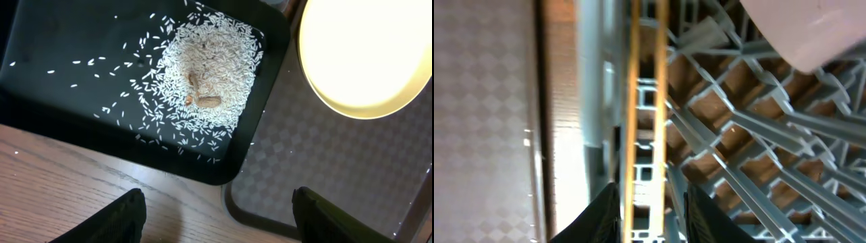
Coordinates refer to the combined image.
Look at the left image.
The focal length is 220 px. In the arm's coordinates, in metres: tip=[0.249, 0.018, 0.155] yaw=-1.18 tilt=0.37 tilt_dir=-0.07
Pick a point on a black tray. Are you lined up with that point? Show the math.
Black tray: at (67, 87)
Spot straight below the gripper: (193, 132)
Error right in the image ≈ -0.131 m
Error up in the image ≈ 0.050 m
Image right, in the arm's axes = (cos(yaw), sin(yaw)) = (cos(-1.18), sin(-1.18)) = (0.381, -0.925)
Image up, in the arm's axes = (-sin(yaw), cos(yaw)) = (0.925, 0.381)
Move = error right × image right + error up × image up = -0.131 × (0.381, -0.925) + 0.050 × (0.925, 0.381) = (-0.004, 0.140) m
Goal = tip + move = (0.249, 0.018) + (-0.004, 0.140) = (0.245, 0.158) m
Length of the move = √((-0.004)² + 0.140²) = 0.140 m
Lined up (within 0.02 m)? 0.140 ≥ 0.02, so no
